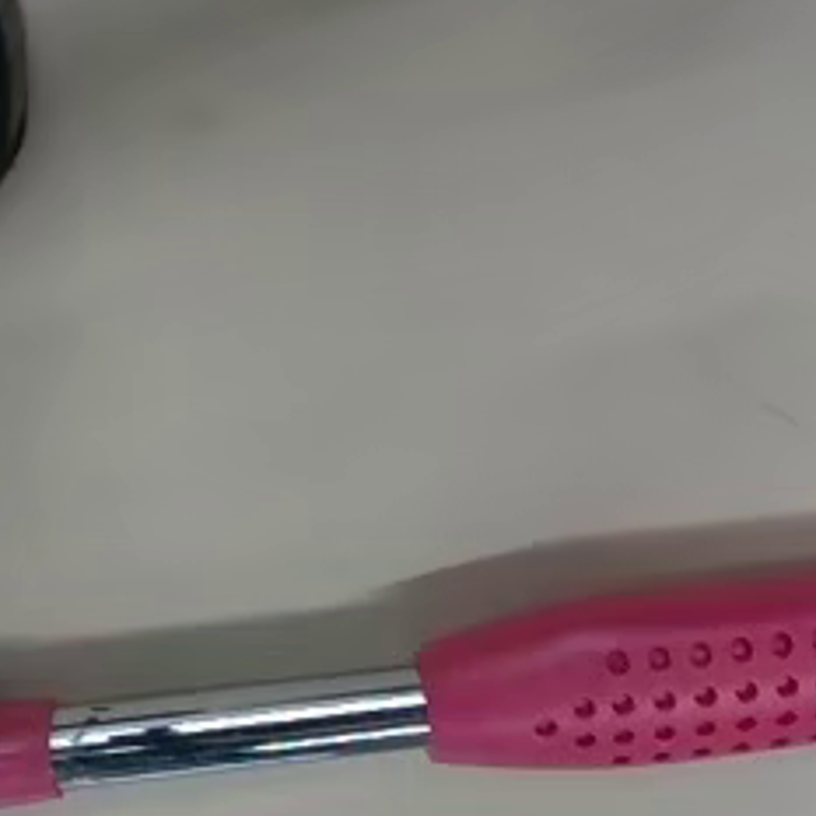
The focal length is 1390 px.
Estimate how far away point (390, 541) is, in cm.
17.4
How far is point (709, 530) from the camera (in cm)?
17.3
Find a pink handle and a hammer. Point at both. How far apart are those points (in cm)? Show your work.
Pink handle: at (810, 656), depth ≈ 16.4 cm
Hammer: at (677, 674), depth ≈ 16.5 cm
Offset in the image plane ≈ 1.6 cm
Depth offset = 16.5 - 16.4 = 0.1 cm
Straight-line distance = sqrt(offset in the image plane^2 + depth offset^2) = sqrt(1.6^2 + 0.1^2) = 1.6 cm
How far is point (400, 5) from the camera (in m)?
0.143
